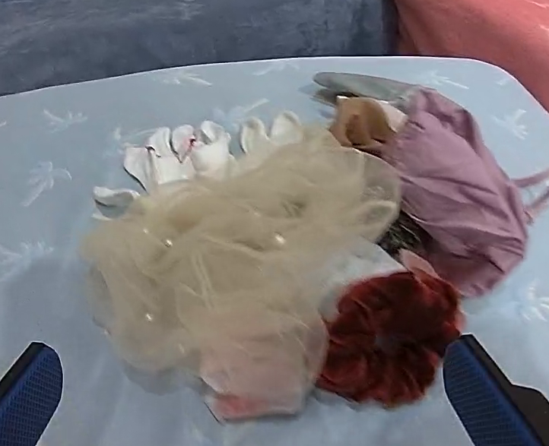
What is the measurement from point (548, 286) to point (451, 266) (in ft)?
0.297

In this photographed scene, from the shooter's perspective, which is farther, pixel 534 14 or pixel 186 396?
pixel 534 14

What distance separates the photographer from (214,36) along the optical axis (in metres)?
0.579

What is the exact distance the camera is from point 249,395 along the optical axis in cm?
22.1

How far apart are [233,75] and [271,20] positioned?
23.3 cm

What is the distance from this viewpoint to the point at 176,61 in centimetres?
55.8

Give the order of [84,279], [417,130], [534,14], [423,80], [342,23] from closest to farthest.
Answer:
[417,130] < [84,279] < [423,80] < [534,14] < [342,23]

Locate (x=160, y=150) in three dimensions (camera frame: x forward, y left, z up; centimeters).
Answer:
(34.0, 8.5, 5.5)

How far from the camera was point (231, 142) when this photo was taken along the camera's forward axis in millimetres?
365

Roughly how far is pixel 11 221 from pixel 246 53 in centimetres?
40.9

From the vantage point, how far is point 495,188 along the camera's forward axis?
21.5 centimetres

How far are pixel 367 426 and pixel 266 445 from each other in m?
0.052

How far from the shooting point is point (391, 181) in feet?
0.744

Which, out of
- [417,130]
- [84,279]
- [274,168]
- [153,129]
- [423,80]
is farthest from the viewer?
[423,80]

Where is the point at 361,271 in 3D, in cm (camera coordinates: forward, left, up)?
(22.5, -4.2, -2.4)

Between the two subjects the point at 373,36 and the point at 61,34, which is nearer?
the point at 61,34

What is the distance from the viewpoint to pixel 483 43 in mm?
541

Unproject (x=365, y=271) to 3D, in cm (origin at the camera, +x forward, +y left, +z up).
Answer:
(22.5, -4.4, -2.4)

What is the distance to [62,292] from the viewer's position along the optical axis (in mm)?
273

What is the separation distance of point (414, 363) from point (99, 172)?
10.47 inches

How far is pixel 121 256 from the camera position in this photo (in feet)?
0.760

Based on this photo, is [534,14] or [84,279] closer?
[84,279]

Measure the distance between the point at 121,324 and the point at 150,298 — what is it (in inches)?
0.87
